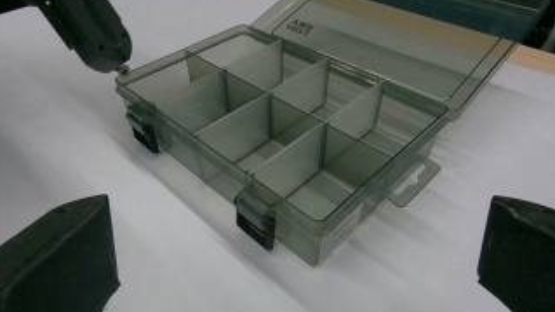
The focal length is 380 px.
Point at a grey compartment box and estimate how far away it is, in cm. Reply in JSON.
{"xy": [357, 82], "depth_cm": 27.8}
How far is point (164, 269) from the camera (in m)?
0.210
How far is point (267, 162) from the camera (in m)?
0.208
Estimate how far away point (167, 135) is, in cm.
25.3
